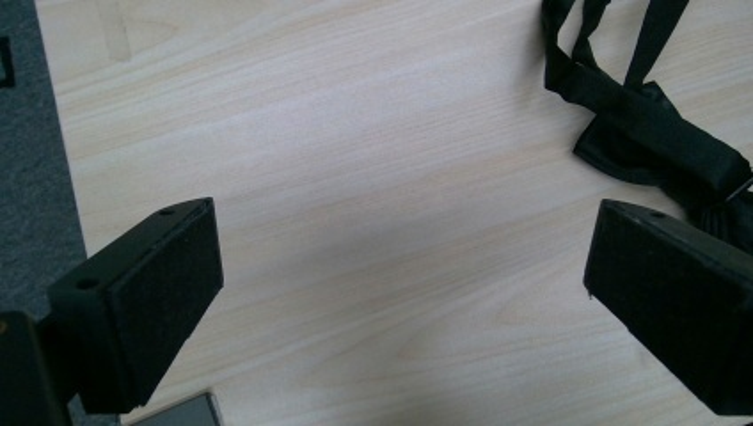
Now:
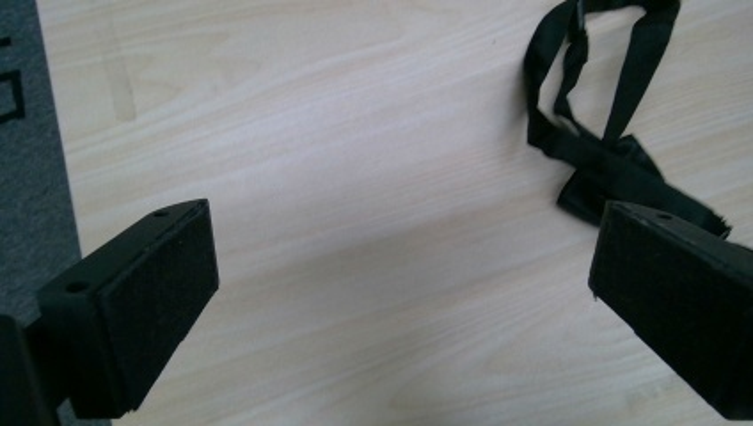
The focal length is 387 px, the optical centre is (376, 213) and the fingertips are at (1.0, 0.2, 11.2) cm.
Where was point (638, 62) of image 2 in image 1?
[662, 8]
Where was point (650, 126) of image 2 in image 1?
[672, 75]
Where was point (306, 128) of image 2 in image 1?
[312, 71]
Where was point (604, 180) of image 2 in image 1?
[626, 124]
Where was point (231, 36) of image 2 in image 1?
out of view
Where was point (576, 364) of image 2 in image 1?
[590, 317]
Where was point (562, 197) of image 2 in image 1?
[578, 146]
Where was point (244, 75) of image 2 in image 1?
[245, 14]
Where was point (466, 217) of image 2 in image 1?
[478, 165]
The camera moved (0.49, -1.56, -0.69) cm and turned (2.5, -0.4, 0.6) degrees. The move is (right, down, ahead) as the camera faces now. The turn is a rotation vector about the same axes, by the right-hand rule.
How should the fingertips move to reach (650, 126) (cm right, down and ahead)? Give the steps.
Match in image 1: (672, 75)
Lens distortion: small
With the camera's turn undone = (672, 75) rotated by (-2.5, 0.4, -0.6) degrees = (671, 90)
Shift in y = 90 - 126 = -36 px
Pixels from centre = 90 - 213 = -123 px
Depth = (focal length * move down - pixels from centre * move ahead) / shift = (387 * (-1.56) - (-123) * (-0.69)) / (-36) = (-603.72 - 84.87) / (-36) = -688.59 / (-36) = 19.1 cm
Right of the camera: about 13.7 cm
Down from the camera: about -4.3 cm
From the fingertips = (right, down, depth) - fingertips = (13.7, -4.3, 19.1) - (1.0, 0.2, 11.2) = (12.7, -4.5, 7.9) cm
Between the fingers? no
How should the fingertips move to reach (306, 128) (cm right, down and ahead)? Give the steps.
Match in image 1: (312, 71)
Lens distortion: small
With the camera's turn undone = (312, 71) rotated by (-2.5, 0.4, -0.6) degrees = (314, 91)
Shift in y = 91 - 128 = -37 px
Pixels from centre = 91 - 213 = -122 px
Depth = (focal length * move down - pixels from centre * move ahead) / shift = (387 * (-1.56) - (-122) * (-0.69)) / (-37) = (-603.72 - 84.18) / (-37) = -687.9 / (-37) = 18.6 cm
Right of the camera = (x - centre x) * depth / focal length = (306 - 376) * 18.6 / 387 = -3.4 cm
Down from the camera = (y - centre y) * depth / focal length = (128 - 213) * 18.6 / 387 = -4.1 cm
From the fingertips = (right, down, depth) - fingertips = (-3.4, -4.1, 18.6) - (1.0, 0.2, 11.2) = (-4.4, -4.3, 7.4) cm
Between the fingers? no
